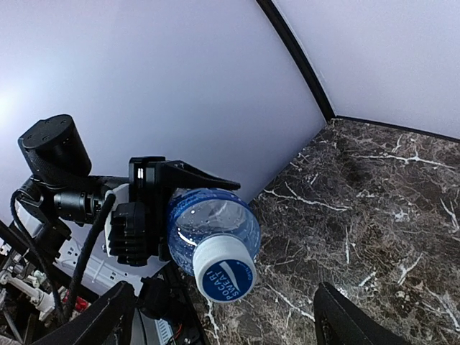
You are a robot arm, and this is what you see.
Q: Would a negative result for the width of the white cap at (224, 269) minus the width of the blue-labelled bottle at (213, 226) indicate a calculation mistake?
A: No
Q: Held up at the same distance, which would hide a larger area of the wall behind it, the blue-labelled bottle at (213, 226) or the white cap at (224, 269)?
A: The blue-labelled bottle
